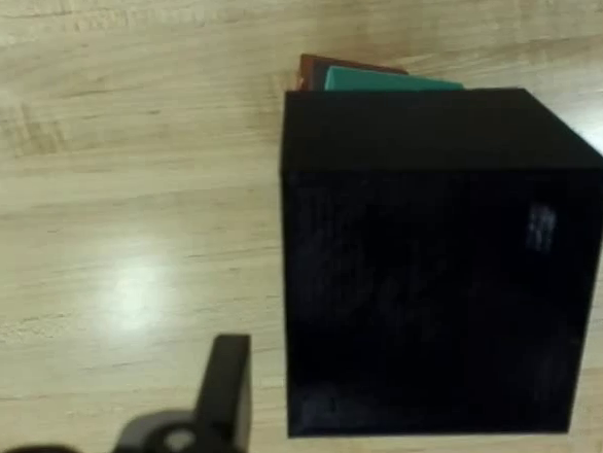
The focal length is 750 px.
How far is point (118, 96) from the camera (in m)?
0.351
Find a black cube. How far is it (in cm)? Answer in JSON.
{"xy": [429, 301], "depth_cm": 15.3}
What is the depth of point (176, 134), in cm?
36.0
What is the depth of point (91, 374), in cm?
42.5
